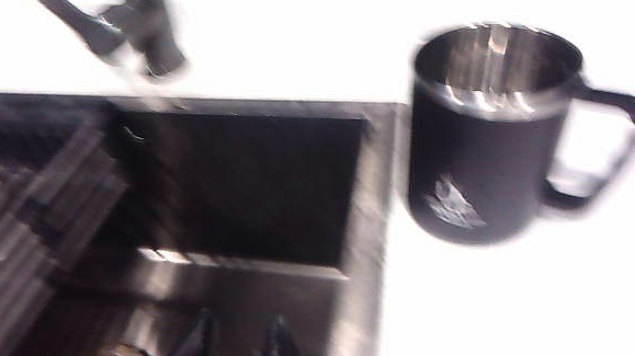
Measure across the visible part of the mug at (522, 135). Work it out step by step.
Real span ≈ 11.3 cm
Opposite edges: (518, 231), (527, 27)
Span in the image = sqrt((527 - 518)^2 + (231 - 27)^2) = 204 px
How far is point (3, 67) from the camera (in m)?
0.548
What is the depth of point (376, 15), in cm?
48.9
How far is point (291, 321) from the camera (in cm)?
48.8
